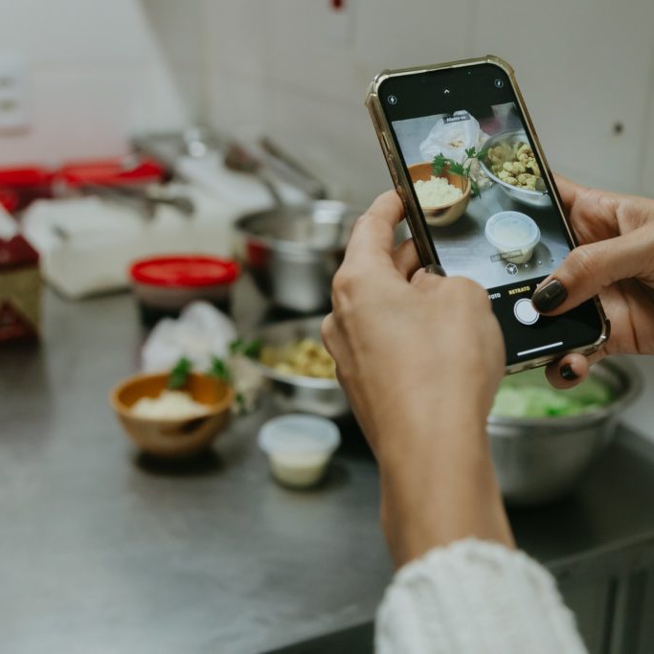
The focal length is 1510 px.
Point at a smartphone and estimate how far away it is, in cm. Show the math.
Location: (481, 197)
Endpoints: (417, 68), (560, 353)
Size in pixels = √((560 - 417)² + (353 - 68)²) = 319 px
Physical size ≈ 14.7 cm
Distance from the camera = focal length · physical size / size in pixels = 1510 · 14.7 / 319 = 69.6 cm
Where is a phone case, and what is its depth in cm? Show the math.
Location: (409, 188)
Endpoints: (391, 73), (585, 355)
Size in pixels = √((585 - 391)² + (355 - 73)²) = 342 px
Physical size ≈ 15.5 cm
Distance from the camera = focal length · physical size / size in pixels = 1510 · 15.5 / 342 = 68.4 cm
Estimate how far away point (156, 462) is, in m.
0.919
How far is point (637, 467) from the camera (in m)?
0.901
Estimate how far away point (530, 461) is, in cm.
81.3
